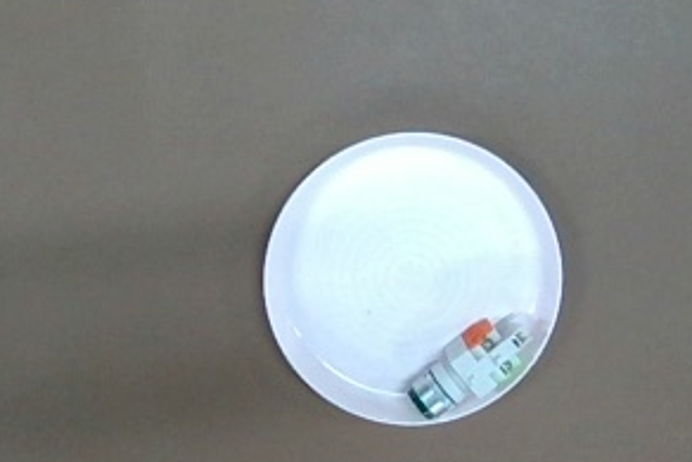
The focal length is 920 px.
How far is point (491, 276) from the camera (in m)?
0.58
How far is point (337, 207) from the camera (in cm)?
57.2
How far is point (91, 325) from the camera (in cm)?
59.4
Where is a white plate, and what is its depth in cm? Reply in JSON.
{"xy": [411, 235], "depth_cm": 57.5}
